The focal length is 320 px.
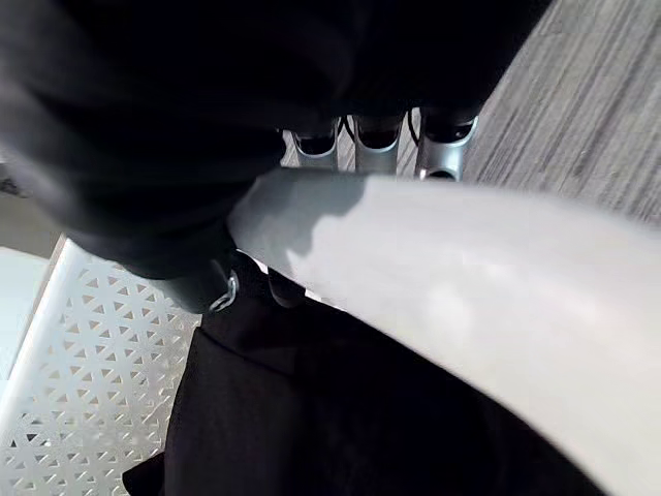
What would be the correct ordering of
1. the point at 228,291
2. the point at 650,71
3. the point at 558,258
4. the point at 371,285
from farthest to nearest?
the point at 650,71 > the point at 228,291 > the point at 371,285 > the point at 558,258

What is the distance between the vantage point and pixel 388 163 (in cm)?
10.5

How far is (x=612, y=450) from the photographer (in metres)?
0.04

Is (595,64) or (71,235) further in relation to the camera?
(595,64)

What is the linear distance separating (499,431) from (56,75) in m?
0.11

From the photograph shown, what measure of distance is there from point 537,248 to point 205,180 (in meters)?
0.06

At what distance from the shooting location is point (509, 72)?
609 mm

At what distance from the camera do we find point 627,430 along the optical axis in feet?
0.12

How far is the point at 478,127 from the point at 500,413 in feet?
2.23

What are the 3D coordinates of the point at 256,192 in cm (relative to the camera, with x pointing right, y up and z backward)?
(-1.4, 1.7, -7.5)

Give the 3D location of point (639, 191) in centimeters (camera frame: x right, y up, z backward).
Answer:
(42.5, 9.5, -42.5)

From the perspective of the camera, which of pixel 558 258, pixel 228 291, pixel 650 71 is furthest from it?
pixel 650 71

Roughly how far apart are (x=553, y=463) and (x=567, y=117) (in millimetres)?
623

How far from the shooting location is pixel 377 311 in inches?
2.52

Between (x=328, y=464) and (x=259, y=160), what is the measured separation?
0.09 m

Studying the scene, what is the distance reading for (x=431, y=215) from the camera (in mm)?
46

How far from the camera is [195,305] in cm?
9.0

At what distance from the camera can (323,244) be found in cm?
6.6

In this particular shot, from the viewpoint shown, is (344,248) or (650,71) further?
(650,71)

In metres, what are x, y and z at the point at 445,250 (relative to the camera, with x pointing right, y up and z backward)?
(0.018, 0.002, -0.046)

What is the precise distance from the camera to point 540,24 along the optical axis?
23.01 inches

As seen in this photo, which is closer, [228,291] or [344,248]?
[344,248]
